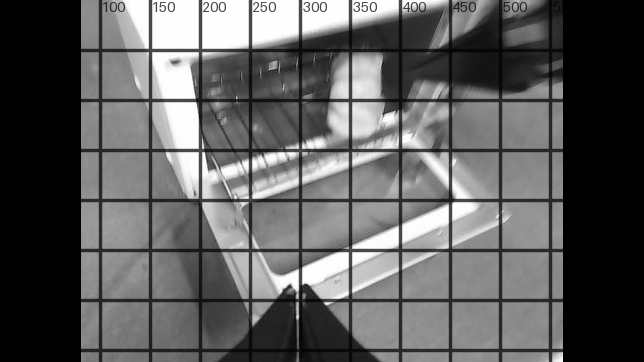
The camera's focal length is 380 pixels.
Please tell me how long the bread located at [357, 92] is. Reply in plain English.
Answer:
I'd say 9.0 cm.
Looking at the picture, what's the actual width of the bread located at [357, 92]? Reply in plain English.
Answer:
Approximately 5.4 cm.
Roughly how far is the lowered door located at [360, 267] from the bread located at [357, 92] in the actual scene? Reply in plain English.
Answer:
My estimate is 17.1 cm.
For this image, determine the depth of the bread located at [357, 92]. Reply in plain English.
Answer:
Roughly 38.2 cm from the viewpoint.
